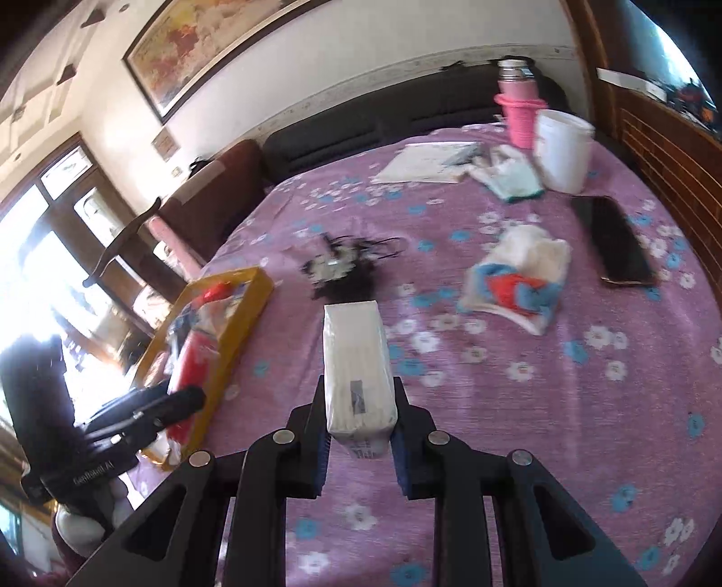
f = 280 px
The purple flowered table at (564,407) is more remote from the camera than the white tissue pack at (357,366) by 55 mm.
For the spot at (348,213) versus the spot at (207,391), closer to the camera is the spot at (207,391).
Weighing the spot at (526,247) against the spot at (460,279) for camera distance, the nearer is the spot at (526,247).
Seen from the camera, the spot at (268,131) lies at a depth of 1638 mm.
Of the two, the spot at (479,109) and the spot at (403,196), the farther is the spot at (479,109).
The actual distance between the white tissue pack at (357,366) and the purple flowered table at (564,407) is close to 175 mm.
